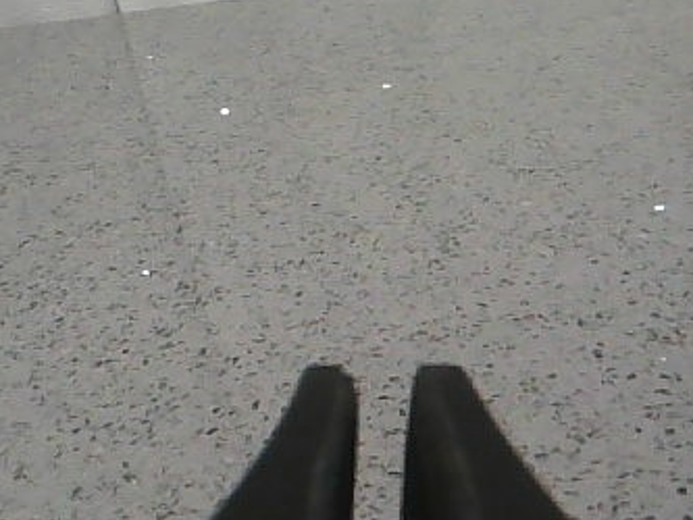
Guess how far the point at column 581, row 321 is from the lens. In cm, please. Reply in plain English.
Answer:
Relative to the camera, the point at column 581, row 321 sits at a depth of 27.6 cm.
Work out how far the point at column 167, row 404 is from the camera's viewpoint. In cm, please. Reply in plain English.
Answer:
The camera is separated from the point at column 167, row 404 by 27.3 cm.
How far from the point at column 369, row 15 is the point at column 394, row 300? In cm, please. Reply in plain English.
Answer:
Taking depth into account, the point at column 394, row 300 and the point at column 369, row 15 are 28.3 cm apart.
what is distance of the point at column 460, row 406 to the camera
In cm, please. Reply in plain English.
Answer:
The camera is separated from the point at column 460, row 406 by 10.3 cm.
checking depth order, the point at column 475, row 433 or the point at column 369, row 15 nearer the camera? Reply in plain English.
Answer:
In the comparison between the point at column 475, row 433 and the point at column 369, row 15, the closer to the camera is the point at column 475, row 433.
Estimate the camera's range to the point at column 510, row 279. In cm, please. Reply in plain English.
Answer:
From where the picture was taken, the point at column 510, row 279 is about 29.8 cm away.
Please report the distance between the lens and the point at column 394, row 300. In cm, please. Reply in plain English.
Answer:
Judging by eye, the point at column 394, row 300 is 29.7 cm from the camera.
